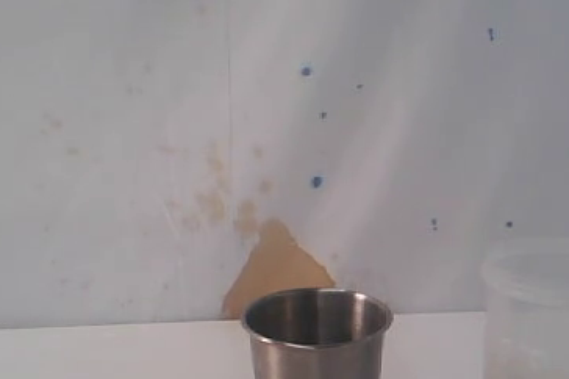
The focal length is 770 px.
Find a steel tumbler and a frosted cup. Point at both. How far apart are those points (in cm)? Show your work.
Steel tumbler: pixel (319, 365), depth: about 40.4 cm
Frosted cup: pixel (563, 365), depth: about 44.4 cm
Difference across the image: about 14.2 cm
Depth difference = 44.4 - 40.4 = 4.0 cm
Total distance = sqrt(difference across the image^2 + depth difference^2) = sqrt(14.2^2 + 4.0^2) = 14.8 cm
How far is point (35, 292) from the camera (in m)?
0.73
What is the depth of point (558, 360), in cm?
44.4
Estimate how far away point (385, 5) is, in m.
0.67
